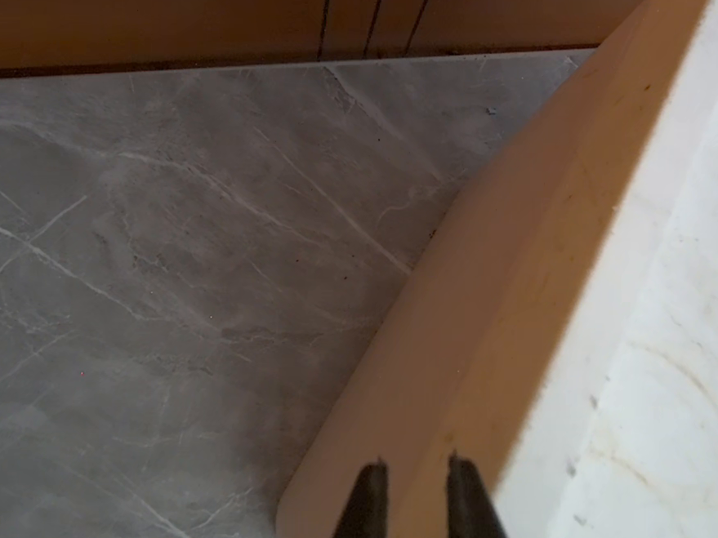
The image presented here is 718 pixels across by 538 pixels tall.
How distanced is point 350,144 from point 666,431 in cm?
30.9

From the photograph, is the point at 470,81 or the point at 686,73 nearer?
the point at 686,73

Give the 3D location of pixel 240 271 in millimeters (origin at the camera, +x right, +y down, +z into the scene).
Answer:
(-76, -2, 384)

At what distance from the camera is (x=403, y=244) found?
0.403m

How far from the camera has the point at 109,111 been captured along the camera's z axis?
0.387 meters

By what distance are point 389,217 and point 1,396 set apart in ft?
0.823

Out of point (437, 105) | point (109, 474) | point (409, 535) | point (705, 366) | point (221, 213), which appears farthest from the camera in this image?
point (437, 105)

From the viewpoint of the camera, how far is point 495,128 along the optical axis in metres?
0.431

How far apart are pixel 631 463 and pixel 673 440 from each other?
0.014 m

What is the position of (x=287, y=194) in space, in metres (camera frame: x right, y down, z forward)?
(-0.049, -0.052, 0.396)

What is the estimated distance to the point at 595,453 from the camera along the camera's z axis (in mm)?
136

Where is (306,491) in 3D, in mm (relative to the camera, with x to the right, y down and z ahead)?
(-23, 100, 296)

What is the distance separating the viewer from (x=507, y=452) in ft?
0.336

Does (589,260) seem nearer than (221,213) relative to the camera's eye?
Yes

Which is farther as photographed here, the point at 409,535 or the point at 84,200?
the point at 84,200

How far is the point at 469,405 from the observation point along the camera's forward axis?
0.121 metres

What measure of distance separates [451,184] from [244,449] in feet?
0.718

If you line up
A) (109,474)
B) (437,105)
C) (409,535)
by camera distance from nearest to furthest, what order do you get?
(409,535) < (109,474) < (437,105)

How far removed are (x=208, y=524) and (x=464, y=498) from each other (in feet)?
1.006

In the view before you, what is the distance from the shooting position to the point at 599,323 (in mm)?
108

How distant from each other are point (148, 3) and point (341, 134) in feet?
0.489

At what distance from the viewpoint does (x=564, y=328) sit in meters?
0.107

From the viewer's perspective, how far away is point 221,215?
38.7 cm
